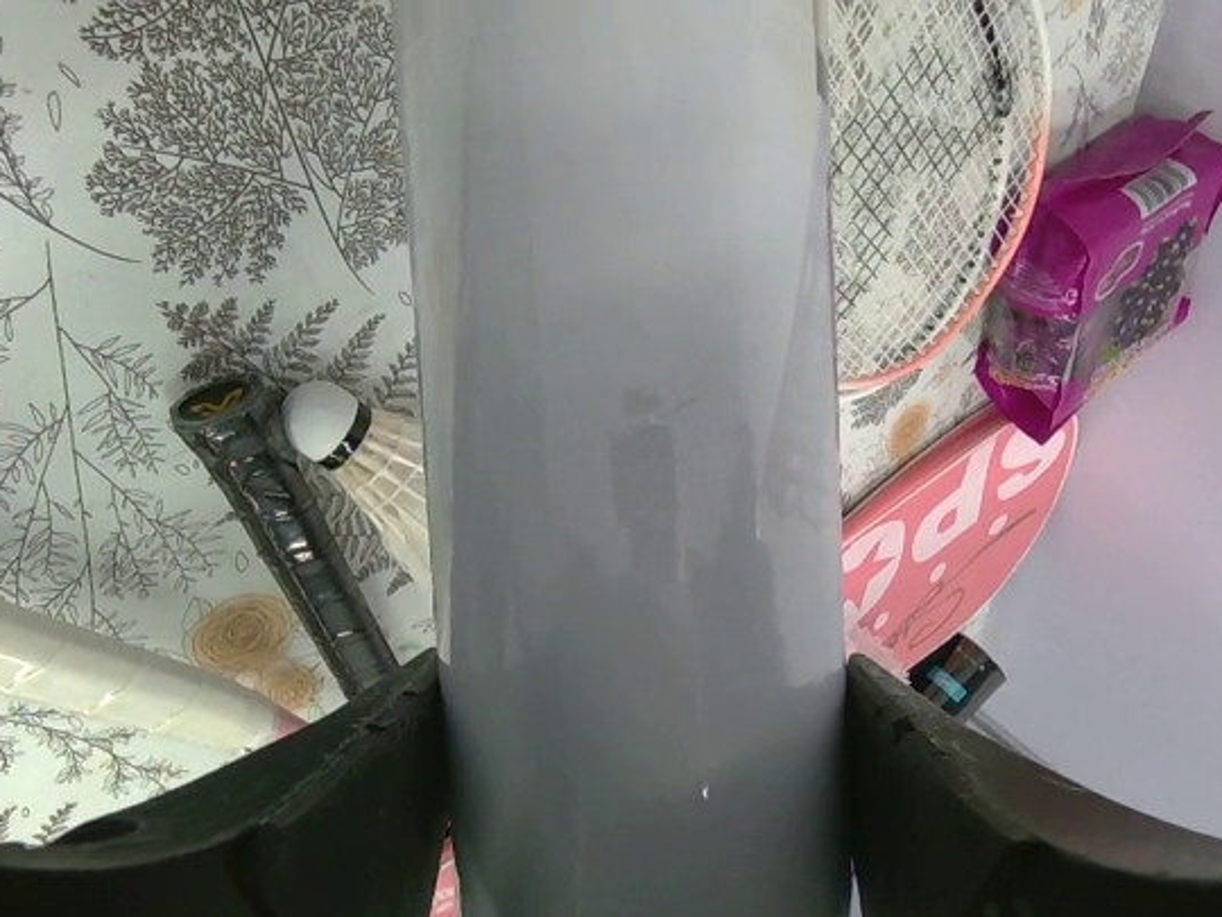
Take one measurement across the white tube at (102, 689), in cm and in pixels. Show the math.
Real span ~ 2.5 cm
Endpoints: (93, 719), (118, 642)
Apparent span = sqrt((118 - 93)**2 + (719 - 642)**2) = 81 px
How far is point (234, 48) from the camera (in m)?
0.237
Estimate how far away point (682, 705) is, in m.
0.109
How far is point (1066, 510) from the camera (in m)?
0.784
